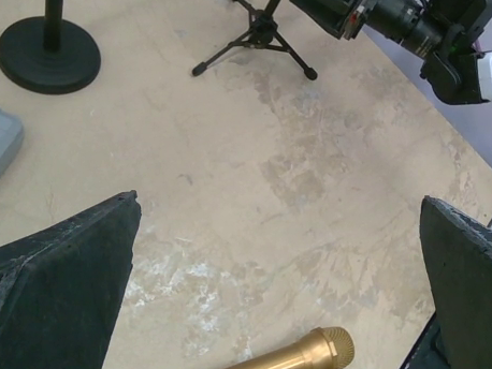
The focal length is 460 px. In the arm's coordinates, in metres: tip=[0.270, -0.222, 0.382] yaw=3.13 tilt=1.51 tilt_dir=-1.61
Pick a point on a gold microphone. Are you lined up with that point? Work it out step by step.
Gold microphone: pixel (318, 355)
Where the gripper would land, going straight down: below the picture
Gap right in the picture ≈ 0.179 m
Gap up in the picture ≈ 0.032 m
Picture right, in the arm's axes = (cos(yaw), sin(yaw)) = (cos(3.13), sin(3.13)) = (-1.000, 0.012)
Picture up, in the arm's axes = (-sin(yaw), cos(yaw)) = (-0.012, -1.000)
Move = gap right * picture right + gap up * picture up = 0.179 * (-1.000, 0.012) + 0.032 * (-0.012, -1.000) = (-0.179, -0.030) m
Target = tip + move = (0.270, -0.222) + (-0.179, -0.030) = (0.091, -0.252) m
Length of the move = sqrt((-0.179)^2 + (-0.030)^2) = 0.181 m
Lined up (within 0.02 m)? 0.181 >= 0.02, so no
